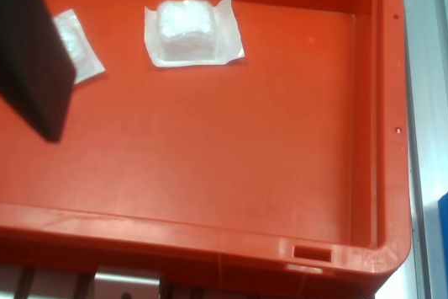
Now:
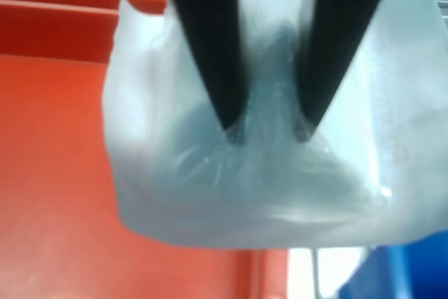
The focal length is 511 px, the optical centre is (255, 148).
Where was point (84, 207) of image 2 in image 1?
[210, 121]
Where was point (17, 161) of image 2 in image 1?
[151, 79]
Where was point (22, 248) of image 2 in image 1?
[158, 150]
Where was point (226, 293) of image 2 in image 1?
[338, 200]
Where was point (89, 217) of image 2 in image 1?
[214, 129]
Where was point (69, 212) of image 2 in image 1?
[197, 124]
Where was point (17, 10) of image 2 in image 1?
out of view
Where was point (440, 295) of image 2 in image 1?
out of view
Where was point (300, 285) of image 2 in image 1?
hidden
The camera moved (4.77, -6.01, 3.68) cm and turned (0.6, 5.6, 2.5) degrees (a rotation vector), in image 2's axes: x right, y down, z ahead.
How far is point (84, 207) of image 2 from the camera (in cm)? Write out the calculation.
Match in image 1: (210, 121)
Lens distortion: small
With the camera's turn undone = (210, 121) rotated by (-0.6, -5.6, -2.5) degrees = (158, 129)
Shift in y = 129 - 207 = -78 px
Pixels from centre = 129 - 148 = -19 px
Depth = (focal length * move down - pixels from centre * move ahead) / shift = (511 * (-6.01) - (-19) * 3.68) / (-78) = (-3071.11 - (-69.92)) / (-78) = -3001.19 / (-78) = 38.5 cm
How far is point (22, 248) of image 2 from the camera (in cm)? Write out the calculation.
Match in image 1: (158, 150)
Lens distortion: small
With the camera's turn undone = (158, 150) rotated by (-0.6, -5.6, -2.5) degrees = (105, 161)
Shift in y = 161 - 248 = -87 px
Pixels from centre = 161 - 148 = 13 px
Depth = (focal length * move down - pixels from centre * move ahead) / shift = (511 * (-6.01) - 13 * 3.68) / (-87) = (-3071.11 - 47.84) / (-87) = -3118.95 / (-87) = 35.9 cm
